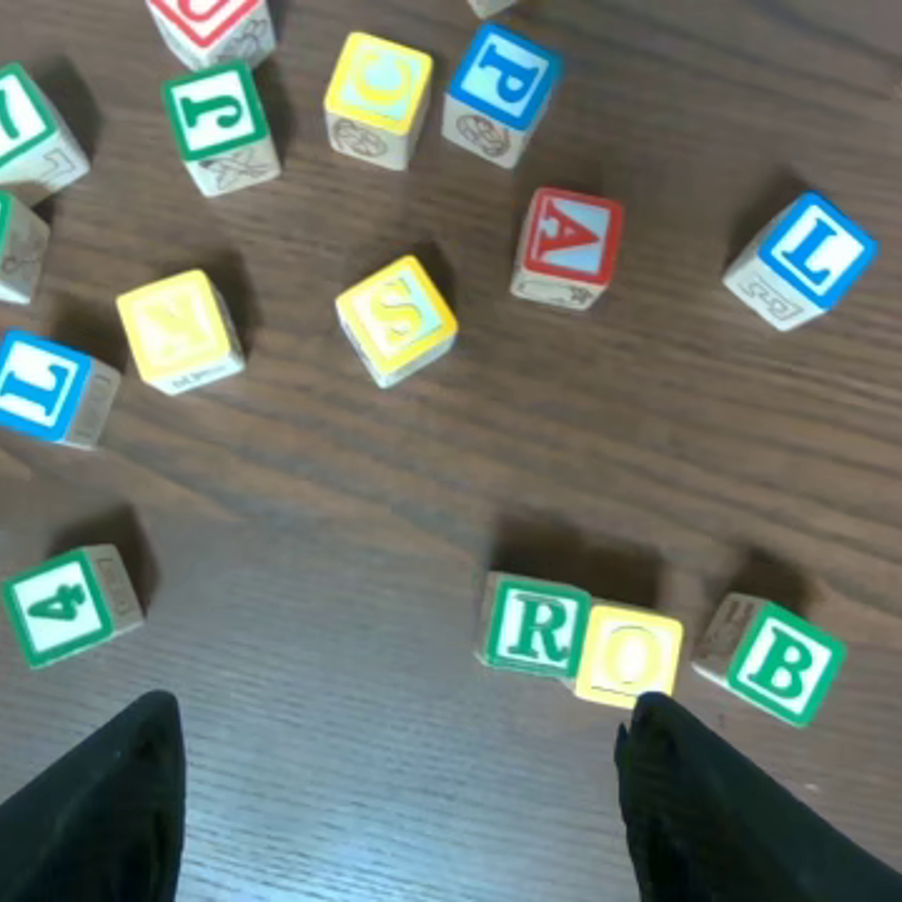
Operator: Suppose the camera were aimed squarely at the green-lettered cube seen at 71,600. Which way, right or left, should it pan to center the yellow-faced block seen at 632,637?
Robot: right
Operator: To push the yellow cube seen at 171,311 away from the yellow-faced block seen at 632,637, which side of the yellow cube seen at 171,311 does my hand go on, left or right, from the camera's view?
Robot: right
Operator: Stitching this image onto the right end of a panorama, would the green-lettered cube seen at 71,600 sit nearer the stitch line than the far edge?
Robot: yes
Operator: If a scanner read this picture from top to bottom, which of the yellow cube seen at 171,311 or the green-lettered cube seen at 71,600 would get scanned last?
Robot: the green-lettered cube
